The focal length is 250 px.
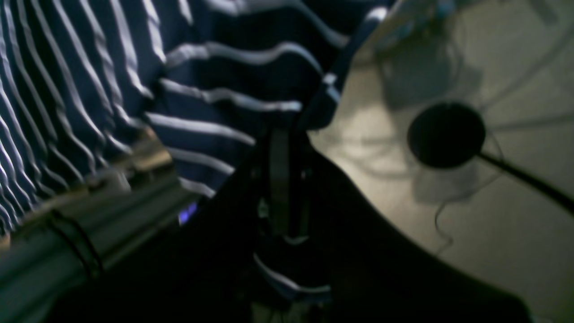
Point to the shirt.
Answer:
[90,67]

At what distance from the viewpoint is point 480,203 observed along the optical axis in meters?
0.179

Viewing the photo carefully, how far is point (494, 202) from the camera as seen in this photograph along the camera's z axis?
176 mm

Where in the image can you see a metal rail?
[90,224]

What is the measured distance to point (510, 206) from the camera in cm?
17.4
